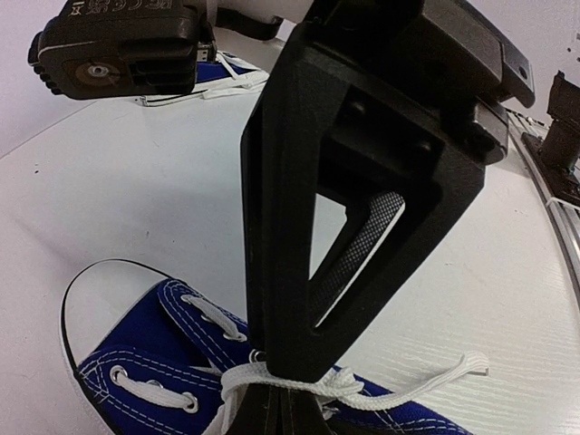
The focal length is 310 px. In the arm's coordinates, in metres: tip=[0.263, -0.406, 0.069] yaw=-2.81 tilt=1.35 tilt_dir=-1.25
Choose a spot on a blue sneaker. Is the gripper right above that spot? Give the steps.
Blue sneaker: pixel (174, 358)
Spot straight below the gripper: (283, 367)
Offset right in the picture ≈ -0.045 m
Offset up in the picture ≈ 0.010 m
Picture right, in the arm's axes = (cos(yaw), sin(yaw)) = (cos(-2.81), sin(-2.81)) = (-0.946, -0.326)
Picture up, in the arm's axes = (-sin(yaw), cos(yaw)) = (0.326, -0.946)
Move = offset right × picture right + offset up × picture up = -0.045 × (-0.946, -0.326) + 0.010 × (0.326, -0.946) = (0.046, 0.005) m
Goal = tip + move = (0.263, -0.406) + (0.046, 0.005) = (0.309, -0.401) m
Distance to move = √(0.046² + 0.005²) = 0.046 m
Lined up (within 0.02 m)? 0.046 ≥ 0.02, so no
